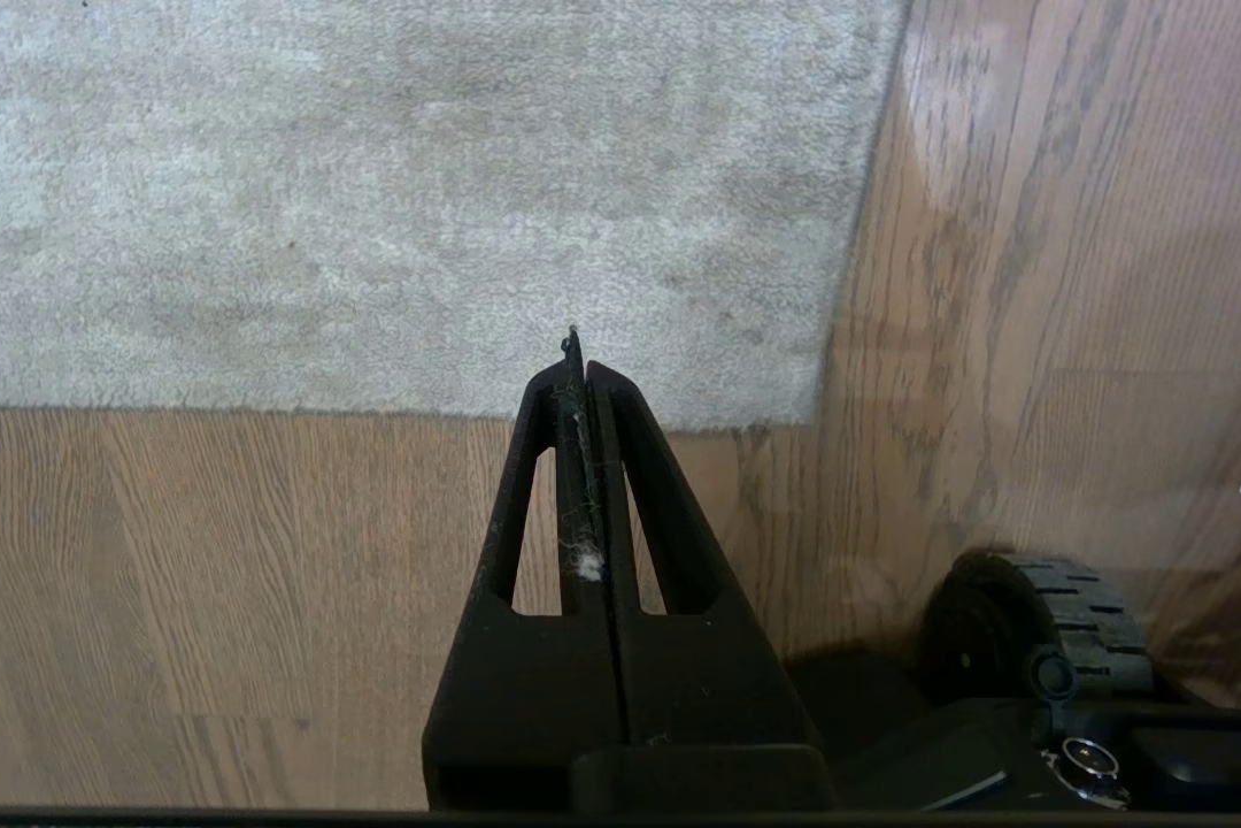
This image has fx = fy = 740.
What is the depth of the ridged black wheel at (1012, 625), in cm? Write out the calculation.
Physical span ≈ 13.4 cm
Edges: (923, 628), (1134, 621)
Apparent span = √((1134 - 923)² + (628 - 621)²) = 211 px
Distance from the camera = focal length · physical span / apparent span = 740 · 13.4 / 211 = 47.0 cm
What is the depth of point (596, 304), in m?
0.453
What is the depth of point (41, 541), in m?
0.564
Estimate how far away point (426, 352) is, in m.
0.474
